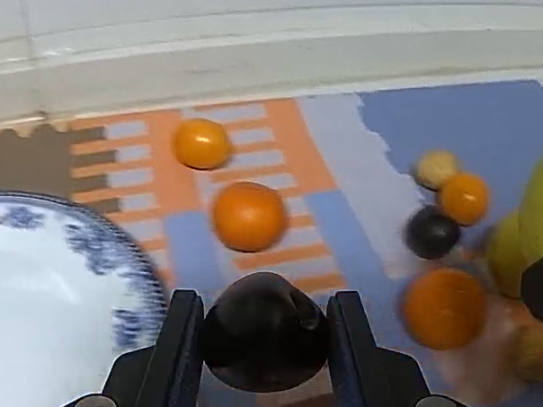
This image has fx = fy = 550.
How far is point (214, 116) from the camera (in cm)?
39.9
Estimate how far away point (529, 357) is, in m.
0.226
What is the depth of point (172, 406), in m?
0.079
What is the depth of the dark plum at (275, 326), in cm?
11.8
